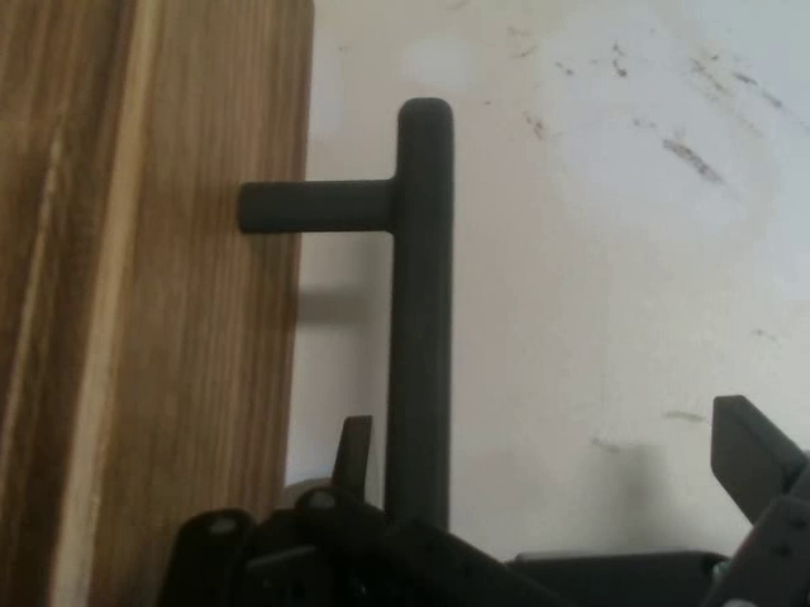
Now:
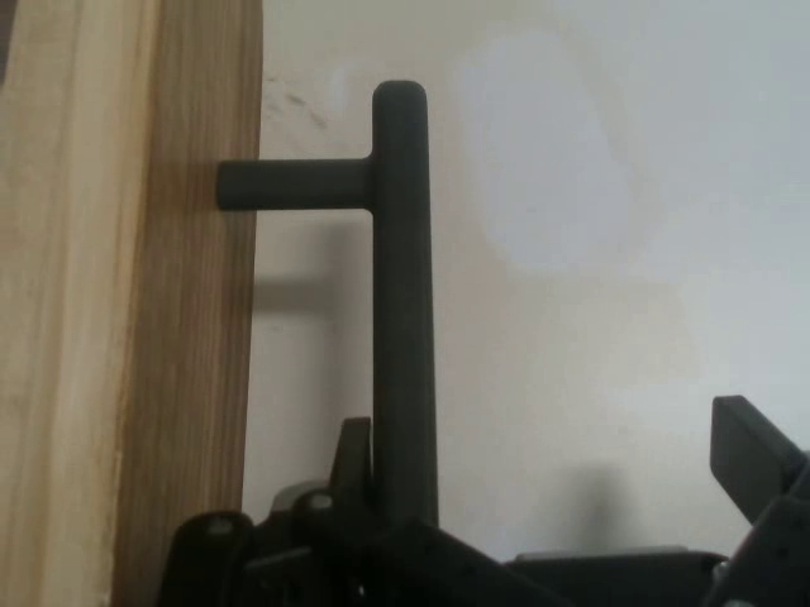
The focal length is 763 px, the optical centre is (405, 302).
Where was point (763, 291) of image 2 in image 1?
out of view
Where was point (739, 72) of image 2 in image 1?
out of view
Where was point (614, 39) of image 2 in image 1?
out of view
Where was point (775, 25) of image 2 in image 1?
out of view
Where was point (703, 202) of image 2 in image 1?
out of view
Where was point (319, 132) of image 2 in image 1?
[780, 112]
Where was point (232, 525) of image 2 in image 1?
on the gripper
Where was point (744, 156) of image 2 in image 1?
out of view
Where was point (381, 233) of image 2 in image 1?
moved
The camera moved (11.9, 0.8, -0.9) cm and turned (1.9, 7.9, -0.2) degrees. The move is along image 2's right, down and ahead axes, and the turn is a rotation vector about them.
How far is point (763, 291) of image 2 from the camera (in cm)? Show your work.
Same point in image 1: out of view, so can't triangulate
Depth by eye ≈ 26.9 cm
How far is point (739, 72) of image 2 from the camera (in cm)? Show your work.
Same point in image 1: out of view, so can't triangulate
Depth by eye ≈ 29.4 cm
